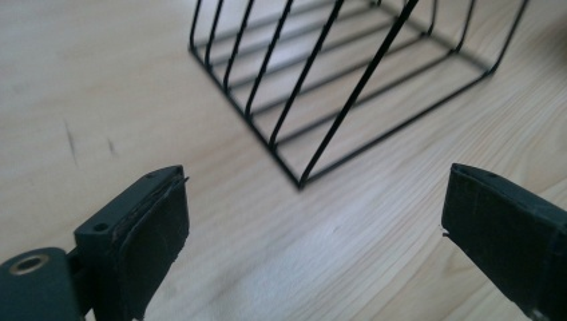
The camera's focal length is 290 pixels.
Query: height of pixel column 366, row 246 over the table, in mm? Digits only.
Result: 0
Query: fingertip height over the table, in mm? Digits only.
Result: 60
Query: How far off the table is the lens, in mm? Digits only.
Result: 156
